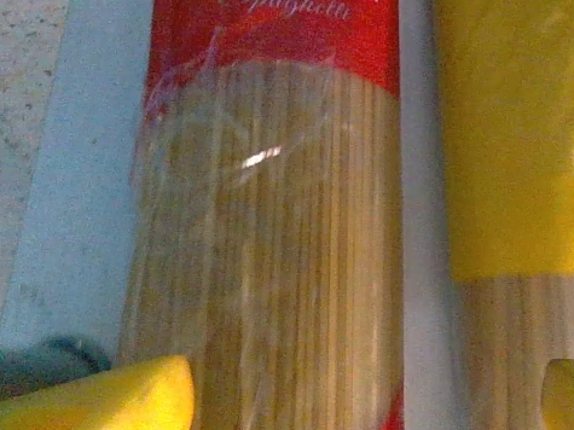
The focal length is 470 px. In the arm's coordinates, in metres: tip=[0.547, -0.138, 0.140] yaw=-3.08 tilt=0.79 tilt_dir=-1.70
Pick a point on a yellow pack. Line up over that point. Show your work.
Yellow pack: at (561, 181)
Spot straight below the gripper: (347, 379)
Error right in the image ≈ 0.066 m
Error up in the image ≈ 0.057 m
Image right, in the arm's axes = (cos(yaw), sin(yaw)) = (cos(-3.08), sin(-3.08)) = (-0.998, -0.062)
Image up, in the arm's axes = (-sin(yaw), cos(yaw)) = (0.062, -0.998)
Move = error right × image right + error up × image up = 0.066 × (-0.998, -0.062) + 0.057 × (0.062, -0.998) = (-0.062, -0.061) m
Target = tip + move = (0.547, -0.138) + (-0.062, -0.061) = (0.485, -0.199) m
Length of the move = √((-0.062)² + (-0.061)²) = 0.087 m
Lined up to begin with (within 0.02 m)? 0.087 ≥ 0.02, so no
